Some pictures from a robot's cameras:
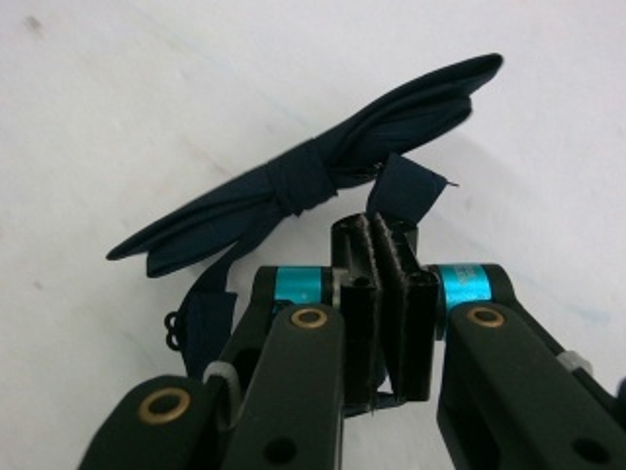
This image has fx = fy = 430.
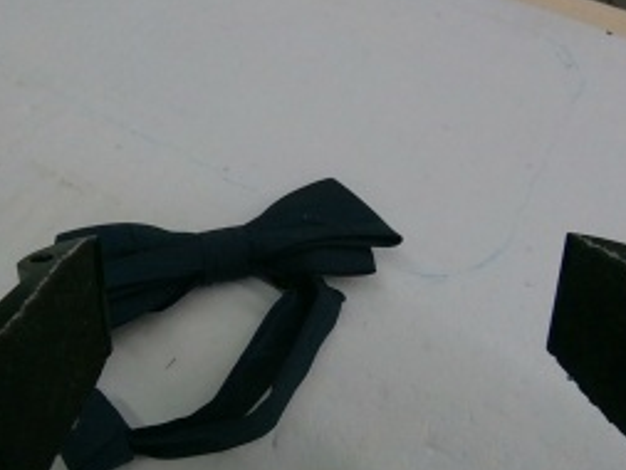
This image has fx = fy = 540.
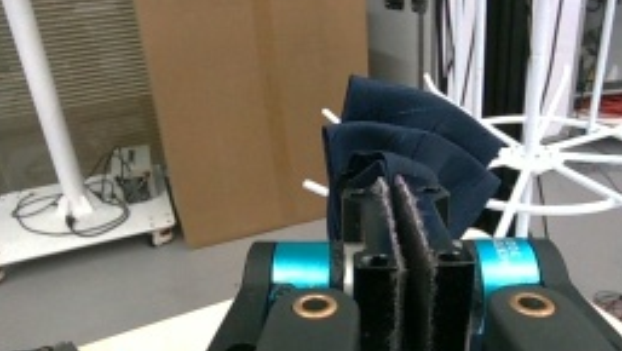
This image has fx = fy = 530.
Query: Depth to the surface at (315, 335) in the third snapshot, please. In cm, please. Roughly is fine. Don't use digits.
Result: Six centimetres.
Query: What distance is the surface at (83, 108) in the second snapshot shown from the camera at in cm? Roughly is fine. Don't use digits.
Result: Twenty-five centimetres.
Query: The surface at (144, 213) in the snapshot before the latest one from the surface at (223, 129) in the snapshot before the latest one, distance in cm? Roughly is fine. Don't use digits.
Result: Six centimetres.
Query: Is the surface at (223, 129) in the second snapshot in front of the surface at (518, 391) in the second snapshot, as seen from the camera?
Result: No.
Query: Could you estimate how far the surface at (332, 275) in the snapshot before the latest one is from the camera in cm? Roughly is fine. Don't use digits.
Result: Twenty centimetres.
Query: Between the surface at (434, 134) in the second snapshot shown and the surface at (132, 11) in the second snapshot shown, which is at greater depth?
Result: The surface at (132, 11) in the second snapshot shown.
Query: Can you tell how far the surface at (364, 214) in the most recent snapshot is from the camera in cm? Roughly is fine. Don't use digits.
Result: Ten centimetres.
